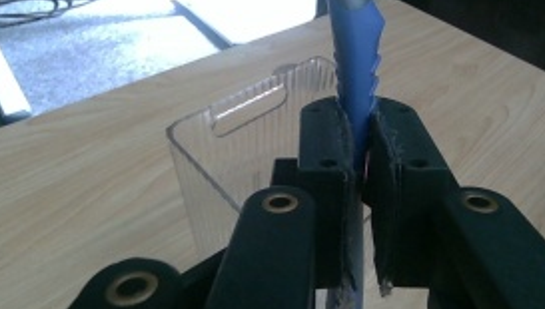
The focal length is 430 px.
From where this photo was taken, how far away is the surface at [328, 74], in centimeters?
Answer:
26.4 centimeters
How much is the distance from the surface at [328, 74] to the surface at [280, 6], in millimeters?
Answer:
1698 millimeters
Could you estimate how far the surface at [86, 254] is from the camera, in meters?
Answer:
0.296 meters
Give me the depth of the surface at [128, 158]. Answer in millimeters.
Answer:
357 millimeters
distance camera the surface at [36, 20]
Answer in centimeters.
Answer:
169.7 centimeters
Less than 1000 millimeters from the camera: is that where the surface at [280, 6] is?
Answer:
no
